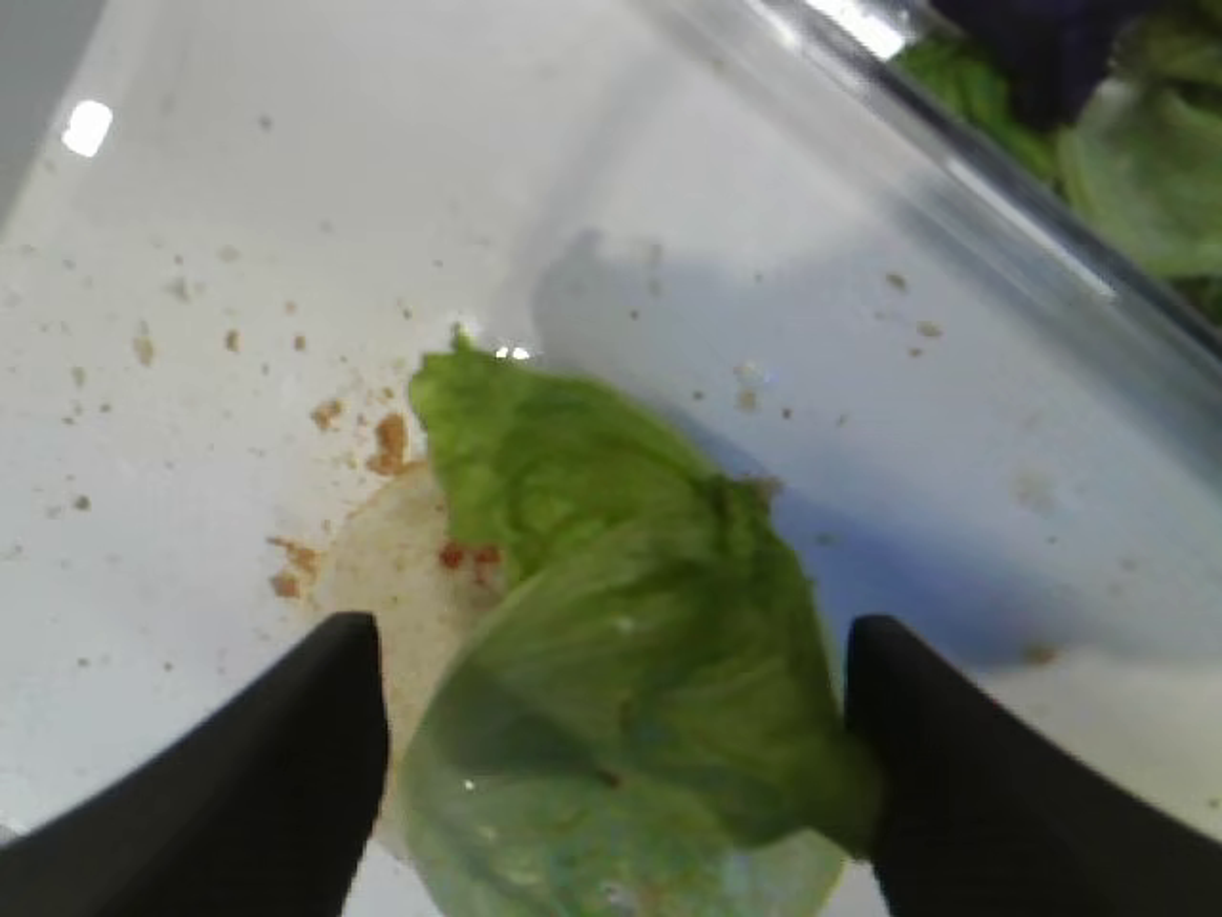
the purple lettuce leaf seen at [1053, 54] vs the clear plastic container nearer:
the purple lettuce leaf
